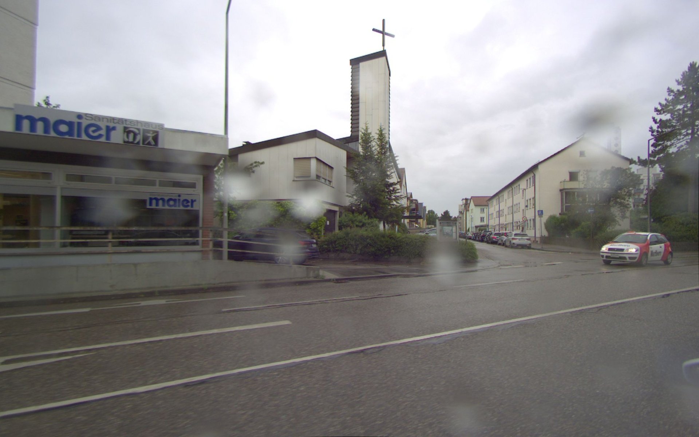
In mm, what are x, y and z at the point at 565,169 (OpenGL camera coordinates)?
(24771, 5786, -41612)

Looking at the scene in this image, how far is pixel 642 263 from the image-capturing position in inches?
596

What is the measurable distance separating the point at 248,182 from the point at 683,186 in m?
41.6

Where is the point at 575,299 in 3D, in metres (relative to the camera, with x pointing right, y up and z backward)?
(4.49, -1.52, -7.22)

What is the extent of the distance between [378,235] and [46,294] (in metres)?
12.5

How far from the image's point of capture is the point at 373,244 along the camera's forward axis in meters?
17.5

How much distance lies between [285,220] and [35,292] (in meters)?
11.8

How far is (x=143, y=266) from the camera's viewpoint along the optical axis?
922cm

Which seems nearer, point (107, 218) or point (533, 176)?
point (107, 218)

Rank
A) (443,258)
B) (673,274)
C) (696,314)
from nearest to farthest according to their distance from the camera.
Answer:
(696,314) → (673,274) → (443,258)

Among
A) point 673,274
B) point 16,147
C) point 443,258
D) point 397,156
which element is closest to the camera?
point 16,147

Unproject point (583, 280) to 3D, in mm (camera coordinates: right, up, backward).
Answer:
(6422, -1596, -9975)

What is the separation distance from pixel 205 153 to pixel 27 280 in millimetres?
5115

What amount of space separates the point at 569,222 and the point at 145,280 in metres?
38.5

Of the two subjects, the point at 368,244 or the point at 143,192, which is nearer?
the point at 143,192

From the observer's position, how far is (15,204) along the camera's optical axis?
16872mm

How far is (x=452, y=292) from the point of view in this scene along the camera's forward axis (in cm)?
819

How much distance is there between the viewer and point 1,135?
8668 millimetres

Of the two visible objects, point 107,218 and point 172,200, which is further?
point 172,200

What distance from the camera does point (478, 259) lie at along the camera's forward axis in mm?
17781

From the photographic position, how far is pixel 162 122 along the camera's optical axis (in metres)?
9.78

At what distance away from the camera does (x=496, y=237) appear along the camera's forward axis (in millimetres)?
40744

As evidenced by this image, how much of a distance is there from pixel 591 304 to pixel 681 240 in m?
34.4
